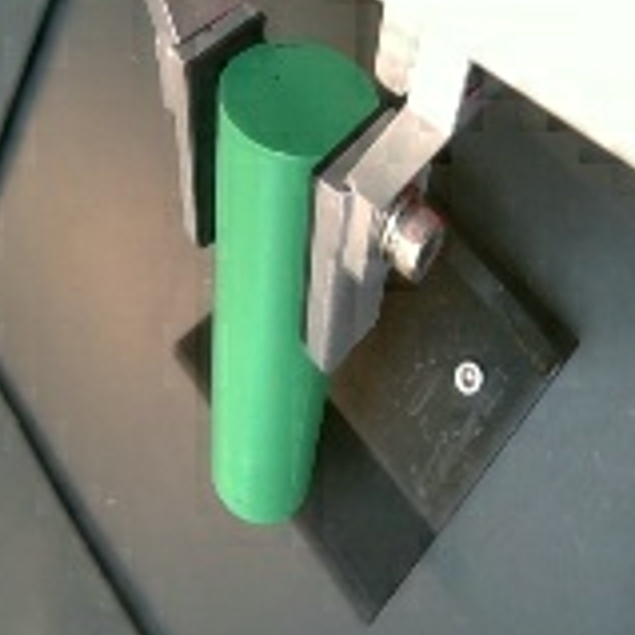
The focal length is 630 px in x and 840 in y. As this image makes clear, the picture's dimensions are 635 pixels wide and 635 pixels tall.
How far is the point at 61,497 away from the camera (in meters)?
0.350

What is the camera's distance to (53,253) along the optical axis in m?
0.349

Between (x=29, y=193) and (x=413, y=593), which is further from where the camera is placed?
(x=29, y=193)

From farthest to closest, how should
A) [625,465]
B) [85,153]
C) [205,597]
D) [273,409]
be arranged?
[85,153] > [205,597] > [625,465] > [273,409]

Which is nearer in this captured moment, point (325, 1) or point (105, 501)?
point (325, 1)

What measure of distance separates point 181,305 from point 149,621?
0.132 m

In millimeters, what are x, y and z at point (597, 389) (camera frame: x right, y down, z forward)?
(101, 20, 237)

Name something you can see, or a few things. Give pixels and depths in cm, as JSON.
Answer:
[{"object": "fixture beneath", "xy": [437, 449], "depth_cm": 25.4}]

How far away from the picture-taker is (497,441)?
9.63 inches

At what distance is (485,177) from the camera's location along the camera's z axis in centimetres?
25.3

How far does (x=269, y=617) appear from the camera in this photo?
0.294 m

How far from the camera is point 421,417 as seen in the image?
256 millimetres

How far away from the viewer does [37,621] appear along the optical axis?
1.025 feet

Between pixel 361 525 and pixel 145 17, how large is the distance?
8.51 inches

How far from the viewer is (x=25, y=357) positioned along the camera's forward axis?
36.1 centimetres

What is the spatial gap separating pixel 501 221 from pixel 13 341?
0.927 ft

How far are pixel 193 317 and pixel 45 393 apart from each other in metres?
0.114

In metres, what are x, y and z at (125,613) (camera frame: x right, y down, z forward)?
(-0.104, 0.121, 0.322)
